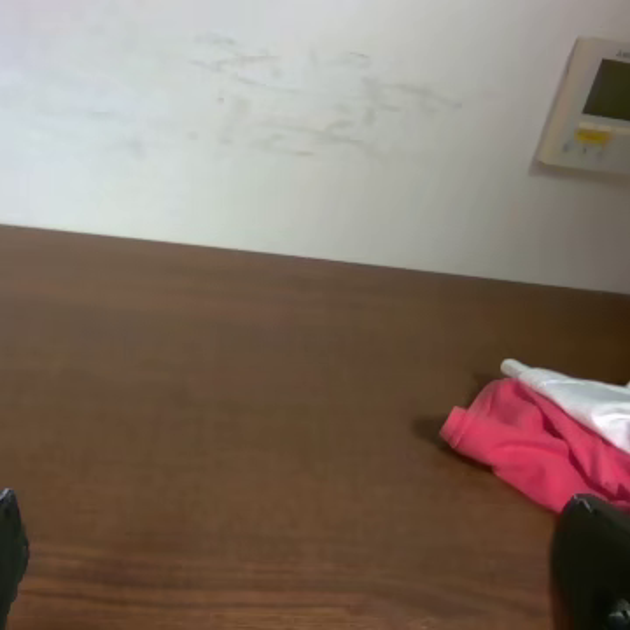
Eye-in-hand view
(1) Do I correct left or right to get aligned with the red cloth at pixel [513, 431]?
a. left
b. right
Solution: b. right
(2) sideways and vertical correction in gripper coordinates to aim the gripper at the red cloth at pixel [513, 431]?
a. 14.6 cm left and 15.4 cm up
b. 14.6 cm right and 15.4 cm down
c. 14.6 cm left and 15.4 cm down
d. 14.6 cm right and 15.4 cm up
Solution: b. 14.6 cm right and 15.4 cm down
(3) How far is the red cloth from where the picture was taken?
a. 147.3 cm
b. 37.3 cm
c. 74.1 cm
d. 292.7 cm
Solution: b. 37.3 cm
